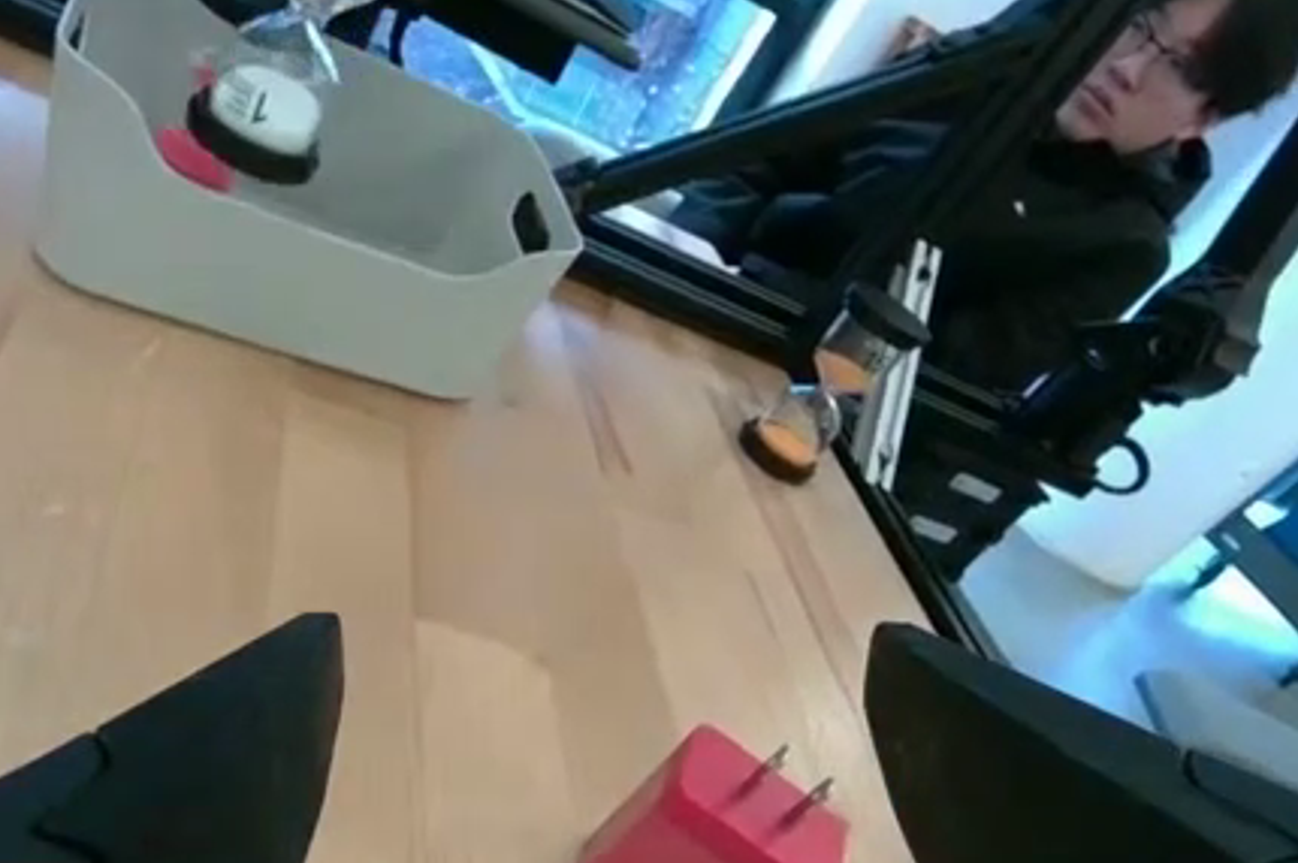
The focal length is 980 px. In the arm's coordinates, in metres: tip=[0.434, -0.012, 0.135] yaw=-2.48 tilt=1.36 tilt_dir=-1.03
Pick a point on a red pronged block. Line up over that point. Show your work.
Red pronged block: pixel (713, 855)
Going straight down, the gripper lands: below the image
Error right in the image ≈ 0.091 m
Error up in the image ≈ 0.063 m
Image right, in the arm's axes = (cos(yaw), sin(yaw)) = (cos(-2.48), sin(-2.48)) = (-0.789, -0.614)
Image up, in the arm's axes = (-sin(yaw), cos(yaw)) = (0.614, -0.789)
Move = error right × image right + error up × image up = 0.091 × (-0.789, -0.614) + 0.063 × (0.614, -0.789) = (-0.033, -0.106) m
Target = tip + move = (0.434, -0.012) + (-0.033, -0.106) = (0.401, -0.118) m
Length of the move = √((-0.033)² + (-0.106)²) = 0.111 m
Lined up to begin with (within 0.02 m)? 0.111 ≥ 0.02, so no
